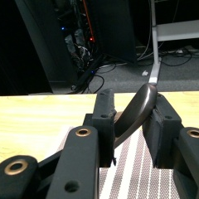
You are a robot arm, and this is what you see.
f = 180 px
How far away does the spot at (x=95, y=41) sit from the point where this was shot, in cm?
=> That's 191.8 cm.
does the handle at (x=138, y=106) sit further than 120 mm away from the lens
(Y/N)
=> N
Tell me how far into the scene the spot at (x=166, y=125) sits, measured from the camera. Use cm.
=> About 7.4 cm.
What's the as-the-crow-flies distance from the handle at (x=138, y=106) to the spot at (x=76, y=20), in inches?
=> About 74.5 in, straight-line.
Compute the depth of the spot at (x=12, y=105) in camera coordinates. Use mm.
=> Approximately 489 mm.
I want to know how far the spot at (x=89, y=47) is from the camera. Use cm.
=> That's 186.7 cm.
